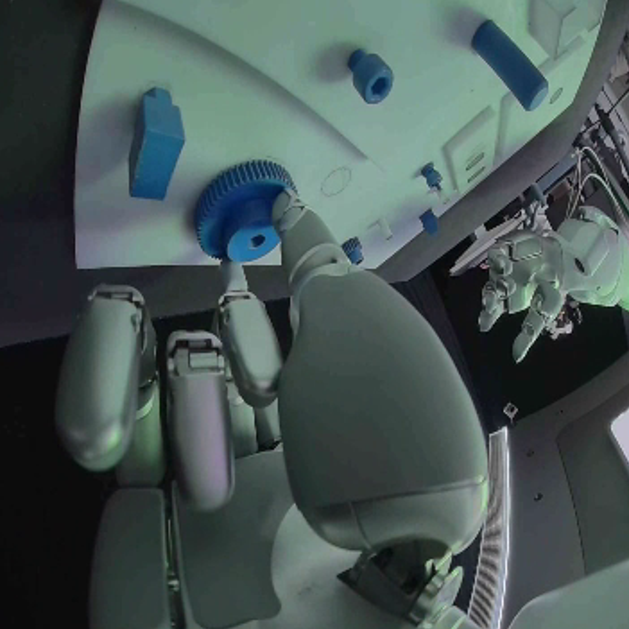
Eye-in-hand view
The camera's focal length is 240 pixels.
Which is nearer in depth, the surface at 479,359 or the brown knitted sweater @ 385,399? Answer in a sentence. I'd need a view that shows the brown knitted sweater, and this one doesn't.
Give me the range from the camera to the blue gear @ 242,212. Roughly is fine. Tell me briefly. The camera is 114 millimeters from the blue gear @ 242,212.
What is the Euclidean distance between the surface at 361,219 and the surface at 457,155? Roughly is fine. Tell me briefly. About 103 millimeters.
